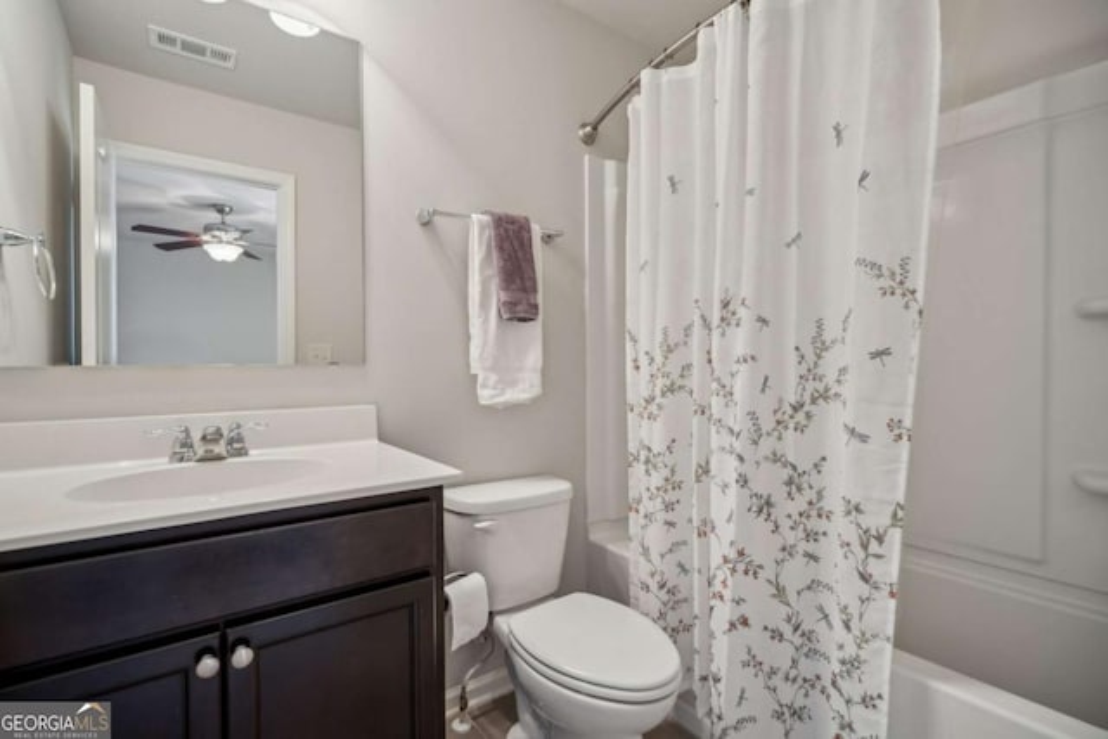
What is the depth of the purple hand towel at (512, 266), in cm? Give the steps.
Endpoints: (508, 213), (521, 322)
Actual span ~ 35.4 cm
Span in the image = sqrt((521 - 508)**2 + (322 - 213)**2) = 110 px
Focal length ~ 500 px
Distance = focal length * actual span / span in the image = 500 * 35.4 / 110 = 160.9 cm
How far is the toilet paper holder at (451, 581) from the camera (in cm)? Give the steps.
Endpoints: (466, 571), (446, 610)
Actual span ~ 12.5 cm
Span in the image = sqrt((466 - 446)**2 + (610 - 571)**2) = 44 px
Distance = focal length * actual span / span in the image = 500 * 12.5 / 44 = 142.0 cm
